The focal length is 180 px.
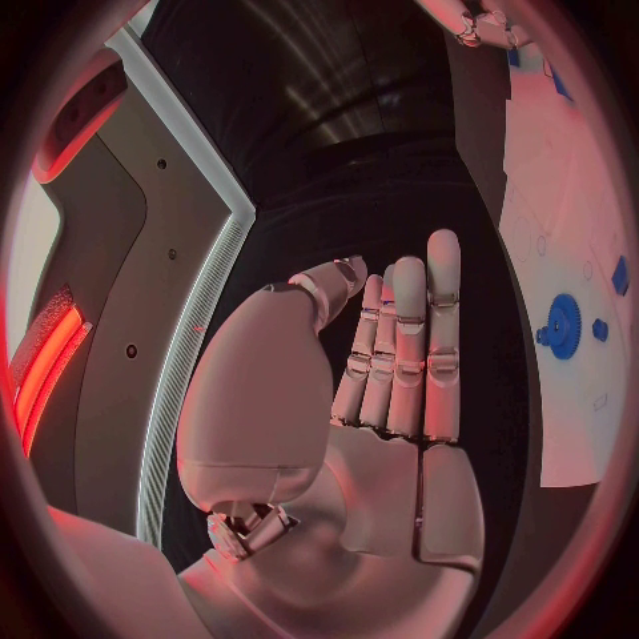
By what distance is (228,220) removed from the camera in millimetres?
1572

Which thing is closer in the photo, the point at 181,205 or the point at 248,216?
the point at 181,205

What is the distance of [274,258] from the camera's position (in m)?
1.342

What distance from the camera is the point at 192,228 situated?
128.5 centimetres

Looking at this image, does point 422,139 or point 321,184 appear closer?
point 422,139

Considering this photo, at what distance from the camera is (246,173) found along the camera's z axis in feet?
5.213

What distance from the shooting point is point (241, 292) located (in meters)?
1.393

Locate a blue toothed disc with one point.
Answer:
(563, 321)

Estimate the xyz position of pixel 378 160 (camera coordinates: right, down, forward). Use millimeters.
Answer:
(470, -1064, 1230)

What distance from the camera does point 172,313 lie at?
1191 millimetres

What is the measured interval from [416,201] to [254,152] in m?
1.509

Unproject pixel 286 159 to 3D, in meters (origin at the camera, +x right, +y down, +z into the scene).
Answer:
(-0.329, -1.223, 1.429)

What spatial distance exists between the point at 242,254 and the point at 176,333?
84.7 centimetres

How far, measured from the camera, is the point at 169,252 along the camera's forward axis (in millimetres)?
1143

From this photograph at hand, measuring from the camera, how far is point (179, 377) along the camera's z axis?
1186mm

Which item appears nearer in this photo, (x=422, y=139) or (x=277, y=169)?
(x=422, y=139)

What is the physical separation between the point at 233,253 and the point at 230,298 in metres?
0.406

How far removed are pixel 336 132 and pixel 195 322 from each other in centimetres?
174.3
